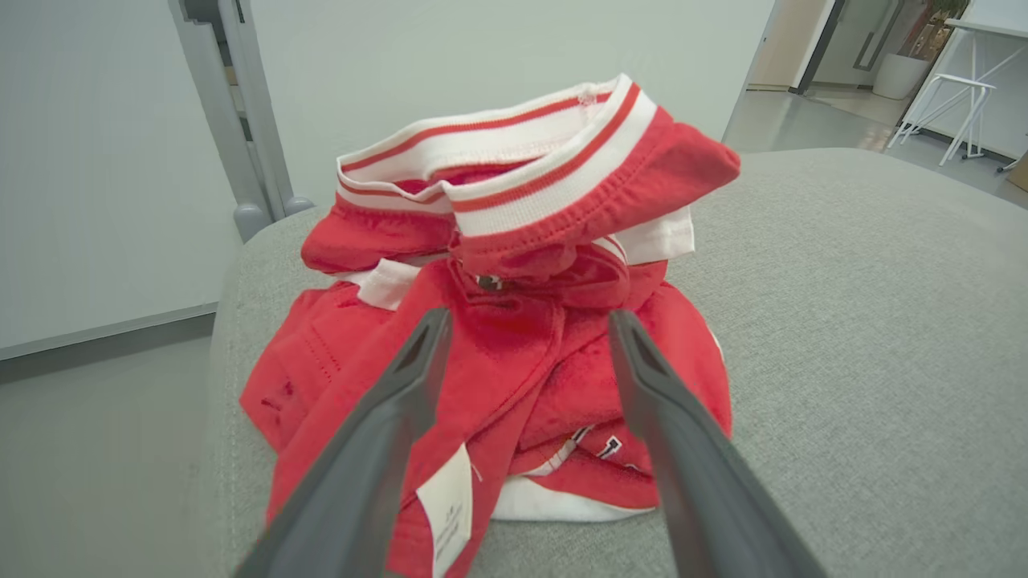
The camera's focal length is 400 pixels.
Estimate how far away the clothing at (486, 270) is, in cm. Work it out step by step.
Physical size ≈ 16.2 cm
Edge pixels: (452, 117), (544, 521)
Size in the image = √((544 − 452)² + (521 − 117)²) = 414 px
Distance = focal length × physical size / size in the image = 400 × 16.2 / 414 = 15.7 cm
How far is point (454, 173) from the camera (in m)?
0.14
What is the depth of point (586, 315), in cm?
17.0
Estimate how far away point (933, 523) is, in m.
0.17
